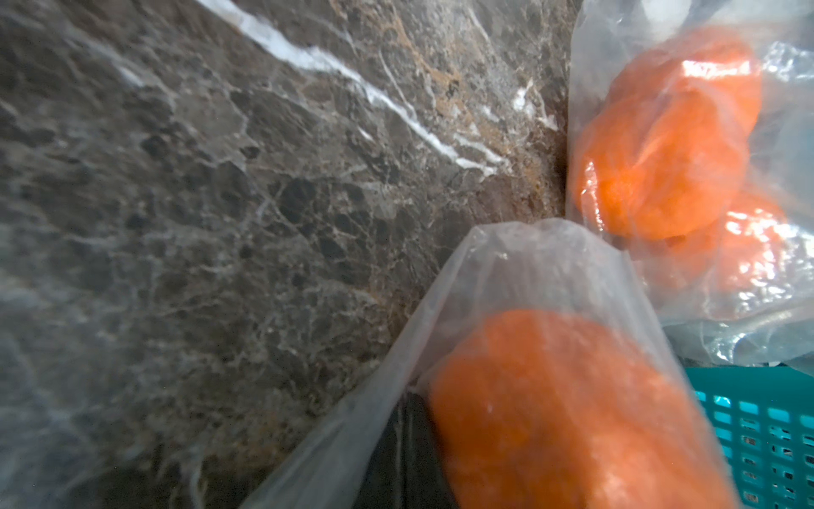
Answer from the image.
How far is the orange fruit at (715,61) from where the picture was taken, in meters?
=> Maybe 0.126 metres.
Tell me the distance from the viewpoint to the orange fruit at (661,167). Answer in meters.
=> It's about 0.131 metres away.
